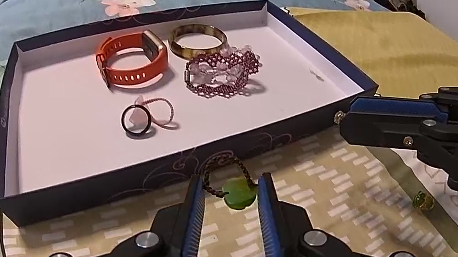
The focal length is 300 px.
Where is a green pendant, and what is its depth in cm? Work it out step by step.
Location: (240, 193)
Opposite edges: (238, 177), (243, 209)
Size in the image = sqrt((243 - 238)^2 + (209 - 177)^2) = 32 px
Physical size ≈ 1.4 cm
Distance = focal length * physical size / size in the image = 300 * 1.4 / 32 = 13.1 cm
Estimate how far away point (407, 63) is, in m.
0.343
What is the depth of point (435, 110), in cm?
13.9
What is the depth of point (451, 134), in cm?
10.3
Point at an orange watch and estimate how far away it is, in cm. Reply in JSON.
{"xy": [152, 46], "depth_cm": 26.1}
